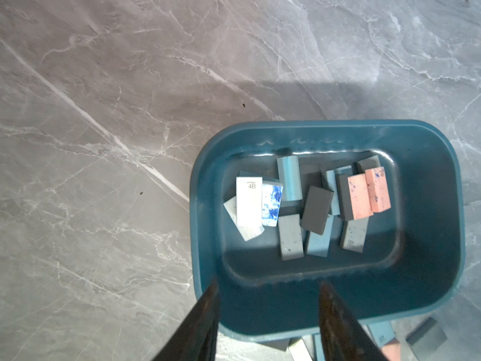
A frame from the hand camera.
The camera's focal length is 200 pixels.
<question>How far must the fingertips go to be at the small white eraser near (248,185)?</question>
<answer>10.7 cm</answer>
<question>How far must the fingertips go to be at the blue eraser near (288,164)?</question>
<answer>13.5 cm</answer>
